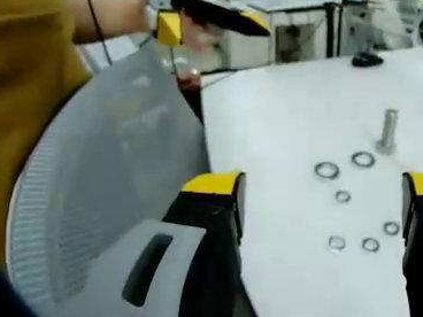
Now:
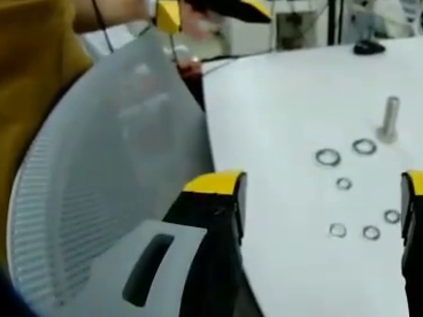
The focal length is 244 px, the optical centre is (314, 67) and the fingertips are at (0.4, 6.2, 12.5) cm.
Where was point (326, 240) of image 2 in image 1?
[325, 253]
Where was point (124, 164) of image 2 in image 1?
[124, 176]
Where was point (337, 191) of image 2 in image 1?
[336, 204]
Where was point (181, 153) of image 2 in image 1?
[179, 166]
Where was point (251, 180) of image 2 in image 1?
[250, 182]
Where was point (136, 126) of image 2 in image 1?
[135, 138]
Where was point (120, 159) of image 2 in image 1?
[119, 170]
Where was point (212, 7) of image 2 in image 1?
[211, 20]
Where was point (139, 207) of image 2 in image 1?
[138, 218]
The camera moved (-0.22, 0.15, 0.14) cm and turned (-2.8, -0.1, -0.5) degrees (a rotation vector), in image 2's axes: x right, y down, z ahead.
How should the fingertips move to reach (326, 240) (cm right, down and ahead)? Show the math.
In image 1: (325, 253)
Lens distortion: too large to triangulate
Depth by eye ≈ 19.1 cm
Right of the camera ≈ 1.1 cm
Down from the camera ≈ 16.7 cm
Offset = (right, down, depth) − fingertips = (1.1, 16.7, 19.1) − (0.4, 6.2, 12.5) = (0.7, 10.5, 6.6) cm
Between the fingers? no
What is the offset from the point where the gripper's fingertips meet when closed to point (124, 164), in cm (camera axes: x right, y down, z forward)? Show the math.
In image 1: (124, 176)
Lens distortion: too large to triangulate
Depth by eye ≈ 16.6 cm
Right of the camera ≈ -18.1 cm
Down from the camera ≈ 9.3 cm
Offset = (right, down, depth) − fingertips = (-18.1, 9.3, 16.6) − (0.4, 6.2, 12.5) = (-18.5, 3.1, 4.1) cm
Between the fingers? no
